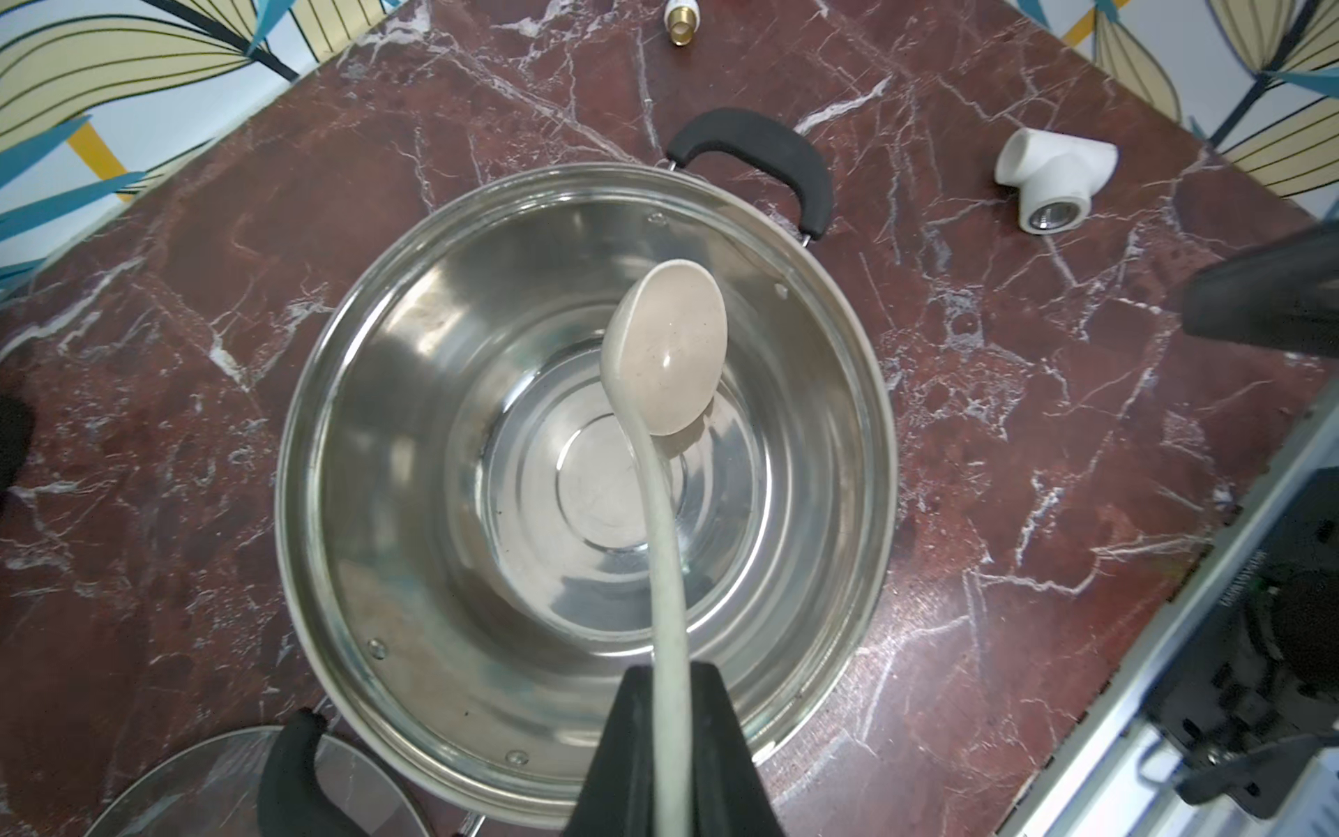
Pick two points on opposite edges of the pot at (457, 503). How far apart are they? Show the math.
Real size ≈ 25.8 cm
Edge pixels: (283, 581), (885, 388)
Apparent size = sqrt((885 - 283)^2 + (581 - 388)^2) = 632 px
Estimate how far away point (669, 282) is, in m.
0.241
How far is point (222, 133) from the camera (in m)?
0.389
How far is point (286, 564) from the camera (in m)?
0.188
